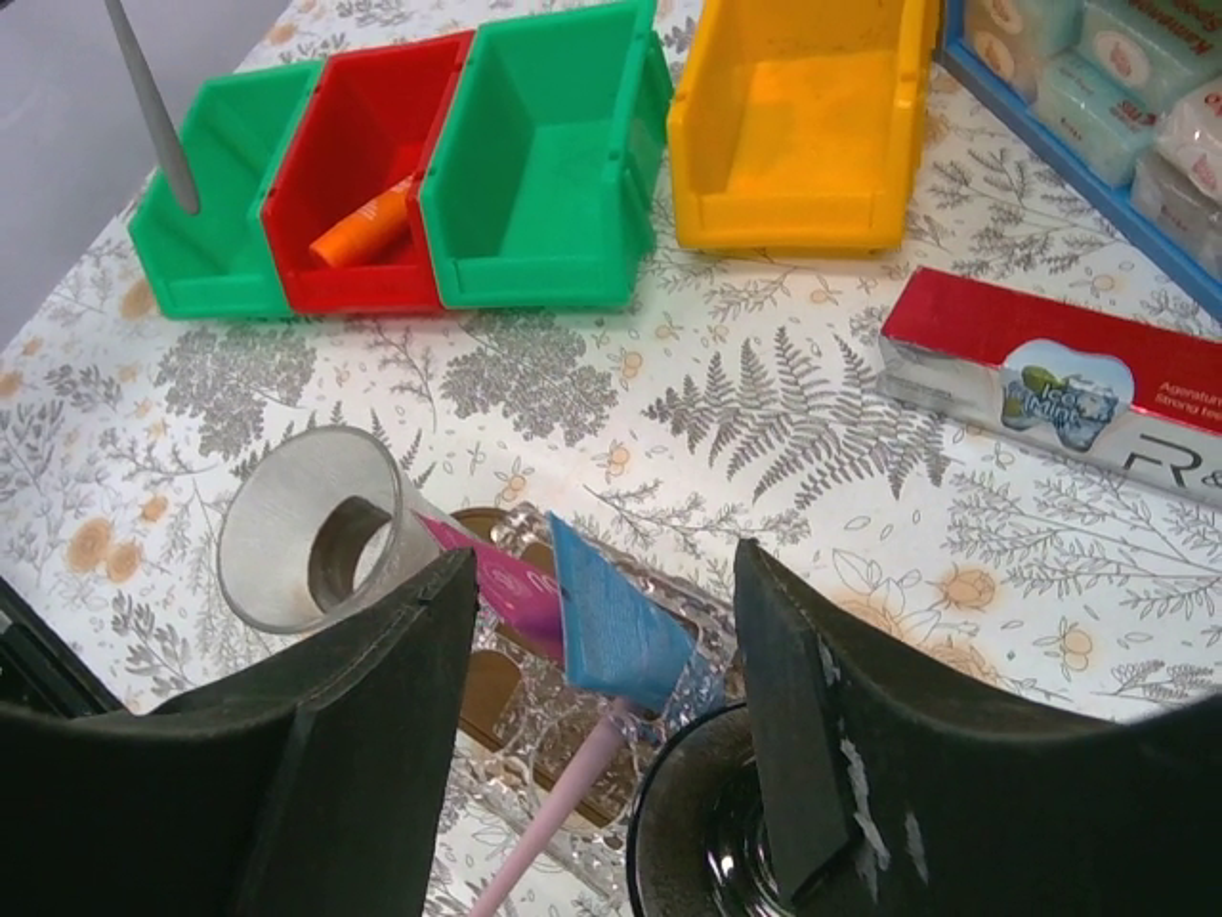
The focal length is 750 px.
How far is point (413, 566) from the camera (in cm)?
28.8
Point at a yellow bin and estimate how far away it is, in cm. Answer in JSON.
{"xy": [795, 128], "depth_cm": 45.8}
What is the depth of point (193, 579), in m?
0.471
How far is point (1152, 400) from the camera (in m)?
0.288
